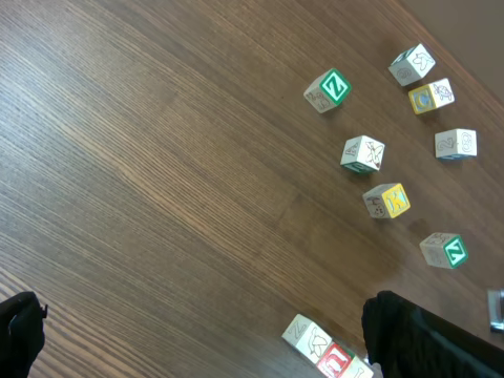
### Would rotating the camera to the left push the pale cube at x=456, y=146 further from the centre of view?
Yes.

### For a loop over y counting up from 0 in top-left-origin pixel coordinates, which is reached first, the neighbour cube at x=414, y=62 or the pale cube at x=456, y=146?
The neighbour cube.

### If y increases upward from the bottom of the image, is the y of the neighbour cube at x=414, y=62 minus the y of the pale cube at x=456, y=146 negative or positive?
Positive.

